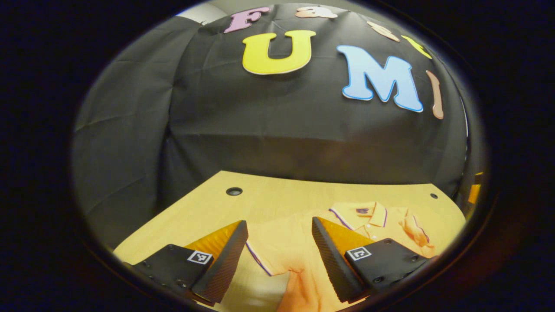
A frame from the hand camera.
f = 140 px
Operator: When you look at this photo, can you tell me which of the two, the surface at (233, 162) or the surface at (267, 220), is positioned farther away from the camera that took it?
Robot: surface at (233, 162)
Operator: Where along the depth axis is the surface at (295, 108), counting from the camera? In inches, please. Number only.
Robot: 18.7
Operator: Say whether the surface at (227, 189) is located less than 10 inches from the camera that shot this. Write 1 for yes and 0 for no.
Robot: 0
